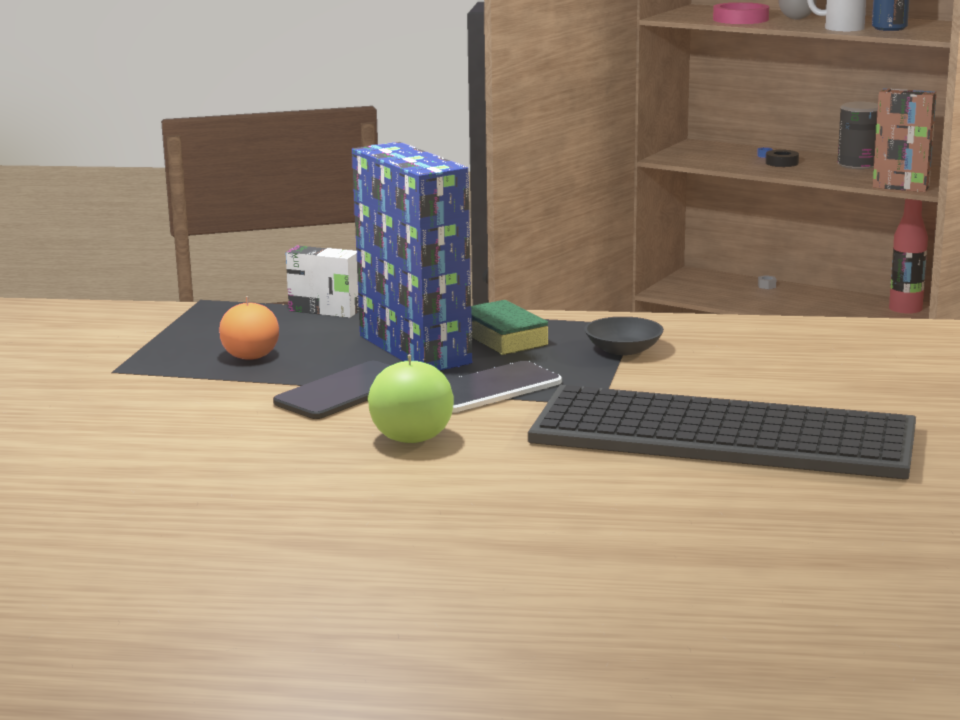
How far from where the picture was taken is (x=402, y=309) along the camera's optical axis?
1.827m

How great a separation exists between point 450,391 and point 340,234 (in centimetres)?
402.9

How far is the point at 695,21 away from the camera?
9.864ft

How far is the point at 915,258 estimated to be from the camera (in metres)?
3.048

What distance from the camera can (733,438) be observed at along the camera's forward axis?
158.7 cm

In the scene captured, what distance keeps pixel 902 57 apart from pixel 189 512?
1.961m

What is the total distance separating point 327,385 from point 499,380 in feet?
0.591

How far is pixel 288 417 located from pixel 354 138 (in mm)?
1712

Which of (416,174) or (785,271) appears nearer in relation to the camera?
(416,174)

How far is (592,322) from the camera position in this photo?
6.204 ft

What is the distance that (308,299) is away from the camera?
2.008 metres

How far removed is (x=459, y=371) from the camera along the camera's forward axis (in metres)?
1.818

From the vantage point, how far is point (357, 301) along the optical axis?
200.9cm

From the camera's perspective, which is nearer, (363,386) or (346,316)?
(363,386)

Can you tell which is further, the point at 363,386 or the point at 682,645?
the point at 363,386

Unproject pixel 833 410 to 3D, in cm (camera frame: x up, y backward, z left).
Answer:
(-4.9, -165.0, -34.6)

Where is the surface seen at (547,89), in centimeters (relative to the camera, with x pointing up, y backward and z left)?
(46.1, -287.2, -11.5)
